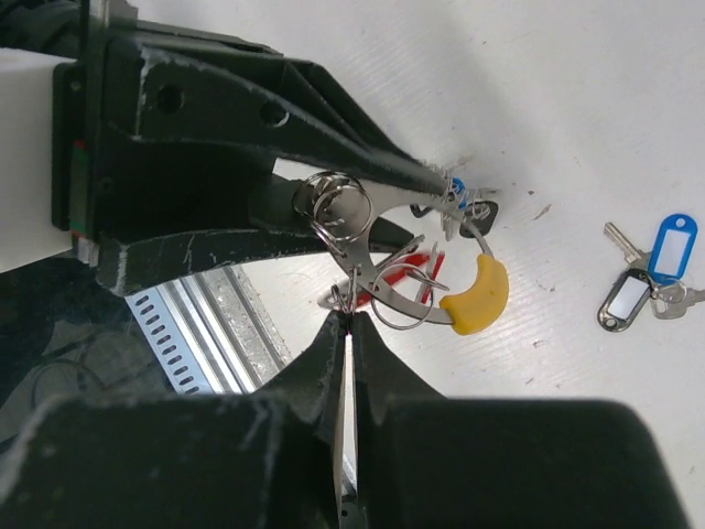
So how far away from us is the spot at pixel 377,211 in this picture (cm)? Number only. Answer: 17
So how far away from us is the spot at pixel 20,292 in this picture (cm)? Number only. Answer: 44
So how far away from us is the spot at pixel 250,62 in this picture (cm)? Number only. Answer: 14
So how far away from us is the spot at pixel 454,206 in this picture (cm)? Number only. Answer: 20
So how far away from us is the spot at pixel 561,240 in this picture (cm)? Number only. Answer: 31
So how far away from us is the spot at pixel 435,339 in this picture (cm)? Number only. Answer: 34
